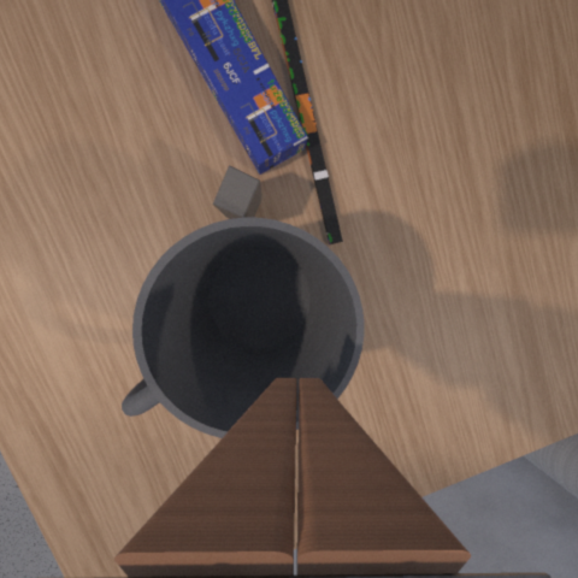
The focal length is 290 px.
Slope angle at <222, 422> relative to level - 90 degrees
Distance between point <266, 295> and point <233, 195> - 8.3 cm
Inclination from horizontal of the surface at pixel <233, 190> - 0 degrees
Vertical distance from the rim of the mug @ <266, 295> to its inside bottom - 10.2 cm
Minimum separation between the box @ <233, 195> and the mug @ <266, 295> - 0.7 cm
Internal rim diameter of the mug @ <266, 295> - 8.8 cm
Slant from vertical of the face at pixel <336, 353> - 1 degree
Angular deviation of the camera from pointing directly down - 7 degrees
